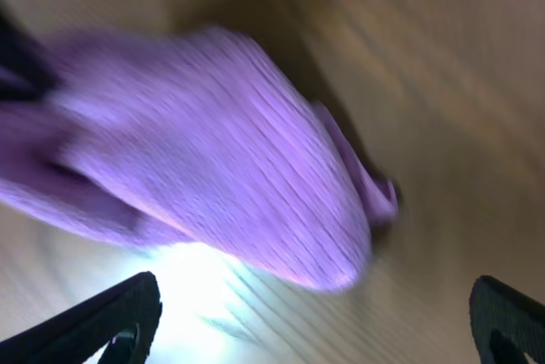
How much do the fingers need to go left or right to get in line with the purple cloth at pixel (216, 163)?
Left: 0.054 metres.
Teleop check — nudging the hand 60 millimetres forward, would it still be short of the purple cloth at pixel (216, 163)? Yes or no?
Yes.
